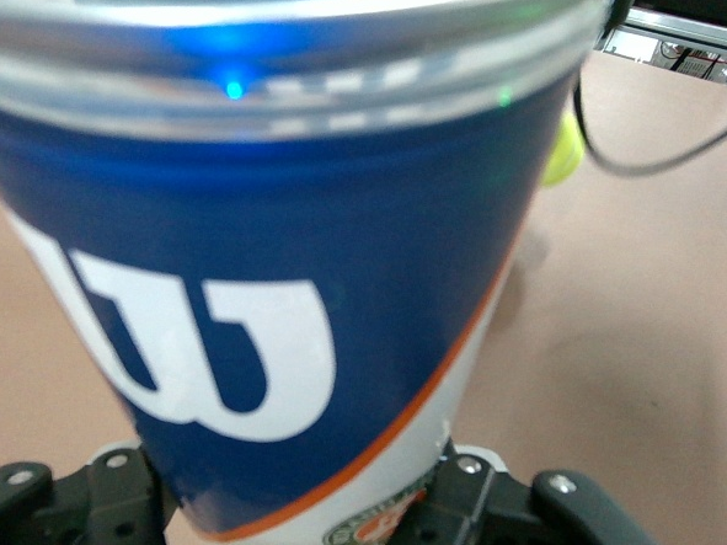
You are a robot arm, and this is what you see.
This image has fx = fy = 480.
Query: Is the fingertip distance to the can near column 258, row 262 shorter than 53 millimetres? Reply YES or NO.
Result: NO
